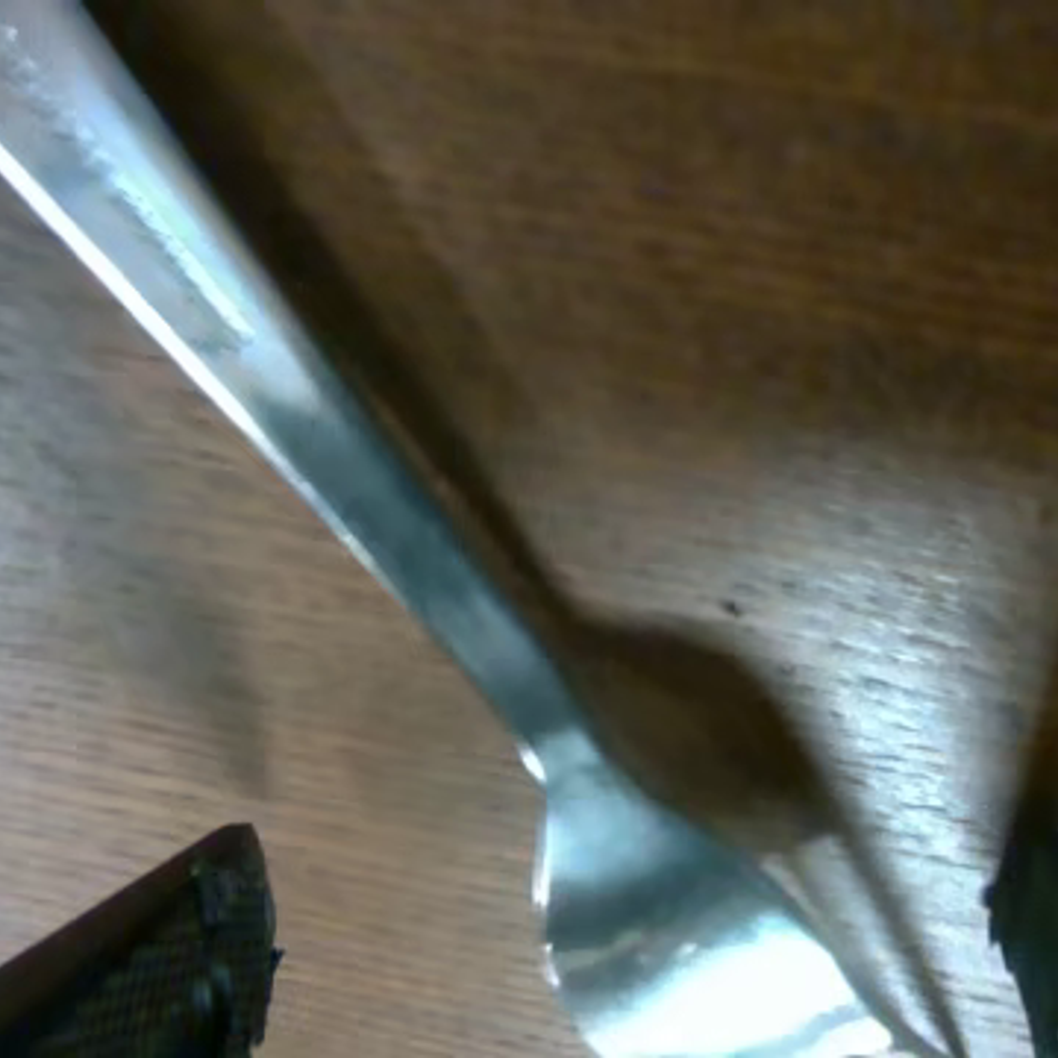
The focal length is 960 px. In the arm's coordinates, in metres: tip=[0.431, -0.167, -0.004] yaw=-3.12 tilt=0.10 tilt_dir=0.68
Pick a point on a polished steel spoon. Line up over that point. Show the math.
Polished steel spoon: pixel (695, 971)
Spot straight below the gripper: (632, 857)
Offset right in the picture ~ 0.008 m
Offset up in the picture ~ -0.014 m
Picture right, in the arm's axes = (cos(yaw), sin(yaw)) = (cos(-3.12), sin(-3.12)) = (-1.000, -0.022)
Picture up, in the arm's axes = (-sin(yaw), cos(yaw)) = (0.022, -1.000)
Move = offset right * picture right + offset up * picture up = 0.008 * (-1.000, -0.022) + (-0.014) * (0.022, -1.000) = (-0.008, 0.014) m
Goal = tip + move = (0.431, -0.167) + (-0.008, 0.014) = (0.423, -0.153) m
Distance to move = sqrt((-0.008)**2 + 0.014**2) = 0.016 m
Already lined up (within 0.02 m)? 0.016 < 0.02, so yes
